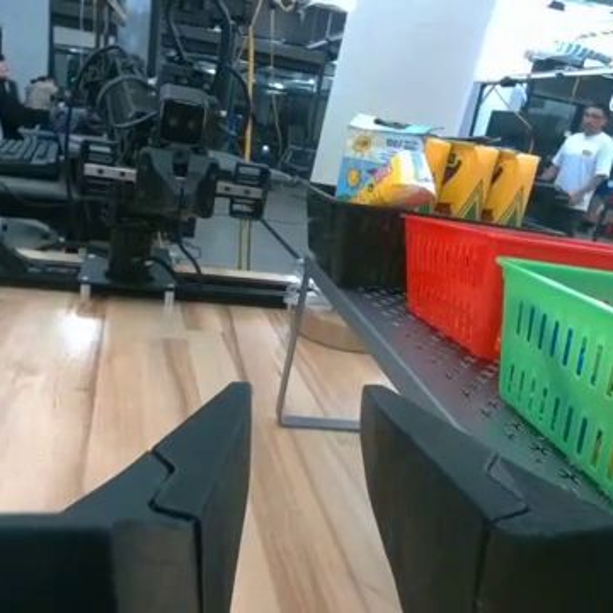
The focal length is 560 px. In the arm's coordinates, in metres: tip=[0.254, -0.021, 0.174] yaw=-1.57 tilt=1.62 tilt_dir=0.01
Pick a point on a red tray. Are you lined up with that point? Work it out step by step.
Red tray: pixel (452, 249)
Spot straight below the gripper: below the picture
Gap right in the picture ≈ 0.088 m
Gap up in the picture ≈ 0.184 m
Picture right, in the arm's axes = (cos(yaw), sin(yaw)) = (cos(-1.57), sin(-1.57)) = (0.001, -1.000)
Picture up, in the arm's axes = (-sin(yaw), cos(yaw)) = (1.000, 0.001)
Move = gap right × picture right + gap up × picture up = 0.088 × (0.001, -1.000) + 0.184 × (1.000, 0.001) = (0.184, -0.088) m
New position = tip + move = (0.254, -0.021) + (0.184, -0.088) = (0.438, -0.109) m
Distance to move = √(0.184² + (-0.088)²) = 0.204 m
Lined up (within 0.02 m)? 0.204 ≥ 0.02, so no
